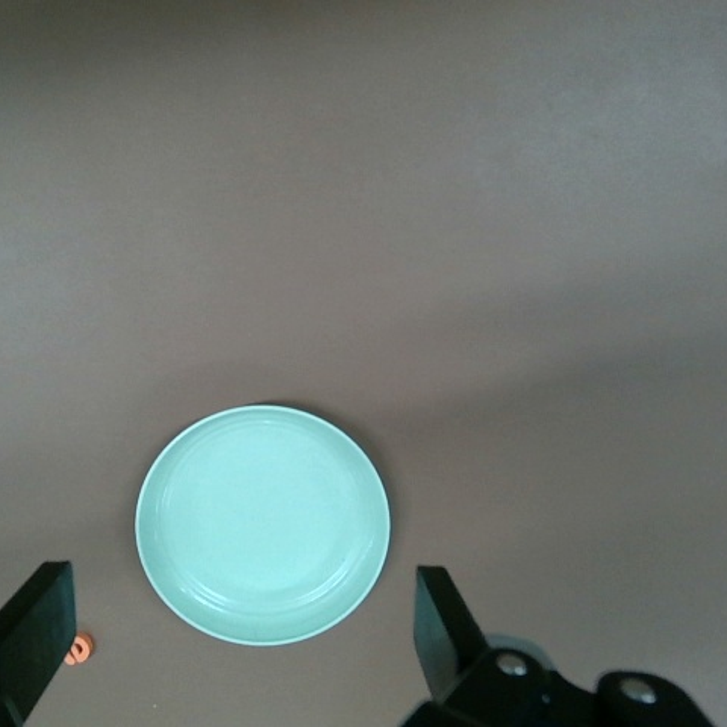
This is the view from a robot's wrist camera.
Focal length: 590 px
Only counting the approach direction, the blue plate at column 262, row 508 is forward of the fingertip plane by 0.302 meters.
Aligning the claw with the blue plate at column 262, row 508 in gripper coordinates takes 0.007 meters left and 0.091 meters down.
